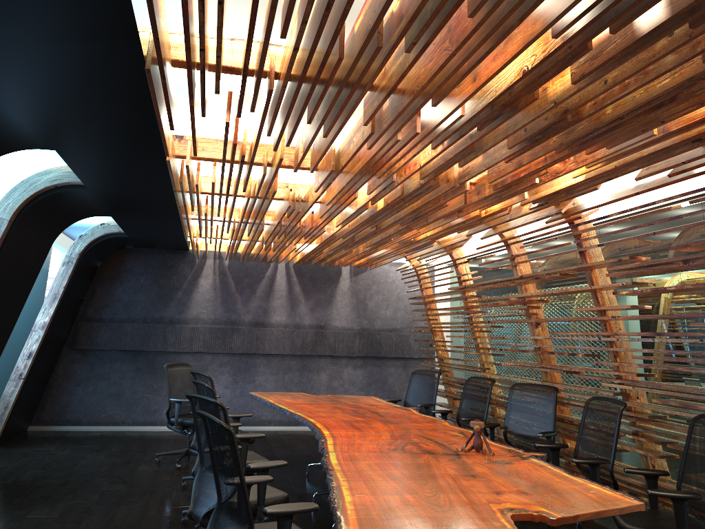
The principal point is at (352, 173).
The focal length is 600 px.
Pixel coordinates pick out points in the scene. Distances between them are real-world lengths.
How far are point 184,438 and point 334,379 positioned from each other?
111 inches

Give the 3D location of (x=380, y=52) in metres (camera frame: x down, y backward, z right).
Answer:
(-0.58, -2.89, 0.13)

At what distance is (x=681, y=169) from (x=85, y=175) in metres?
5.01

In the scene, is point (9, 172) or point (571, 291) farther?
point (9, 172)

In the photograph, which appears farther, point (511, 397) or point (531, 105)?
point (511, 397)

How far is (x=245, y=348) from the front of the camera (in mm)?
10834

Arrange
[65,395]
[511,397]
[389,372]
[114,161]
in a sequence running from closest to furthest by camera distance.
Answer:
[114,161] < [511,397] < [65,395] < [389,372]

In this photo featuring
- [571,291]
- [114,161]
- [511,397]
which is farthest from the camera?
[511,397]

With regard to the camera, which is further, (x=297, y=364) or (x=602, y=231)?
(x=297, y=364)

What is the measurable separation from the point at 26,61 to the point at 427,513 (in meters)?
3.16

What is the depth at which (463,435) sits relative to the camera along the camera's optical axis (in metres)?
5.50

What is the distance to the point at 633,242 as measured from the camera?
22.3 ft

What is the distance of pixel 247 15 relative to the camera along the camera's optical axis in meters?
3.75

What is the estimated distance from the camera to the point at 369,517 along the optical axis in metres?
2.92

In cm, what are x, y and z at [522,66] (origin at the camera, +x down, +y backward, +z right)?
(-52, -293, 83)

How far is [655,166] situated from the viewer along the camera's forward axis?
4.42m

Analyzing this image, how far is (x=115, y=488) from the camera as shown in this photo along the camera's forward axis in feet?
21.3

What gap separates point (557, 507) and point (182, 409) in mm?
6062

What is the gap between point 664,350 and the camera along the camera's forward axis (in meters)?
4.74

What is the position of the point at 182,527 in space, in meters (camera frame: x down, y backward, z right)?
(3.08, -5.25, -1.48)

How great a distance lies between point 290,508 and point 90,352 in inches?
332

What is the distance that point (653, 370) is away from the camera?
6327 millimetres

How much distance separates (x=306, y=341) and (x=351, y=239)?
145 inches
